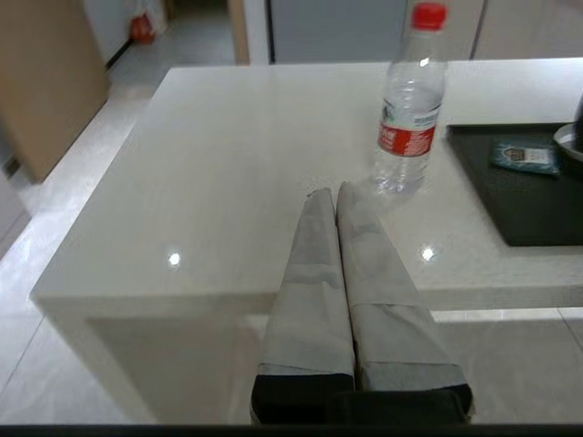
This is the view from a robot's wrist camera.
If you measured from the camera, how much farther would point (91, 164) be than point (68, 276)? Around 1754mm
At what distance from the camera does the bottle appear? Around 418mm
